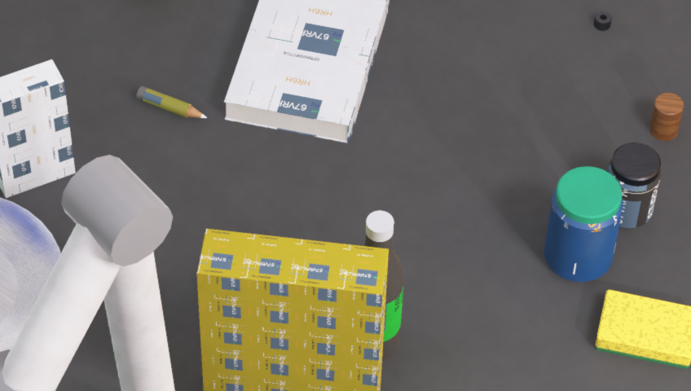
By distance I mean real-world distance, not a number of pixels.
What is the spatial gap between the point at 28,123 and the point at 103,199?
26.59 inches

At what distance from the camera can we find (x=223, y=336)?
2368 millimetres

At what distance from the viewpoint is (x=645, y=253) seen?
2.664 m

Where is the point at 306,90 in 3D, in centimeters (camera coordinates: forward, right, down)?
(276.4, -4.8, -13.1)

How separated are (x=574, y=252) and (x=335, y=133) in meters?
0.356

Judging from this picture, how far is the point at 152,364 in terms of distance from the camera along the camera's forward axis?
7.101 ft

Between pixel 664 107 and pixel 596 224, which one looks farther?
pixel 664 107

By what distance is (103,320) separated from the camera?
8.496ft

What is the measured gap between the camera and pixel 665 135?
9.061ft

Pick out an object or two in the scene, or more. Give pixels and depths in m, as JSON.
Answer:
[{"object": "jar", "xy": [583, 224], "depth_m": 2.547}, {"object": "cylinder", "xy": [666, 116], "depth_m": 2.734}]

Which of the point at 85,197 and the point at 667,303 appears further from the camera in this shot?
the point at 667,303

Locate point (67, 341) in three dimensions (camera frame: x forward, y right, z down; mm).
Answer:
(1999, -252, 132)

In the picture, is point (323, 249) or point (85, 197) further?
point (323, 249)

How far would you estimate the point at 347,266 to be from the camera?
2289 mm

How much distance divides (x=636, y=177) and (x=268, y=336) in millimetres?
525

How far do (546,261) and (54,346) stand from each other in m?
0.824

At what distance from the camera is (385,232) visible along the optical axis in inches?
94.06

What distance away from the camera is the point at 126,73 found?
2.822m
